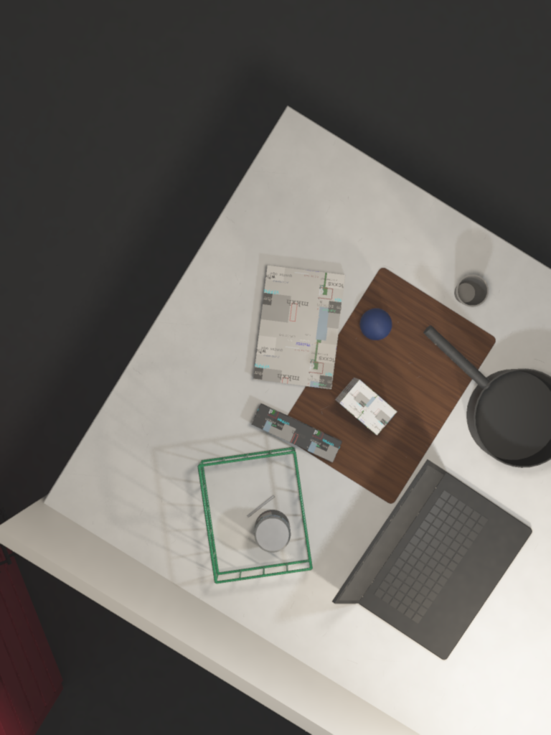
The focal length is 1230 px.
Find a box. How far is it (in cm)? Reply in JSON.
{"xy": [366, 405], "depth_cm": 241.2}
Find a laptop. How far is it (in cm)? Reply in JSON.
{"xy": [435, 560], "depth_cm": 257.0}
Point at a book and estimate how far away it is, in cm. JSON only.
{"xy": [299, 326], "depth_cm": 254.6}
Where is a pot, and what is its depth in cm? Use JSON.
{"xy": [506, 410], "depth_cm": 257.3}
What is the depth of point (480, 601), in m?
2.571
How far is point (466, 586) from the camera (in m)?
2.571
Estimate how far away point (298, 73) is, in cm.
323.7
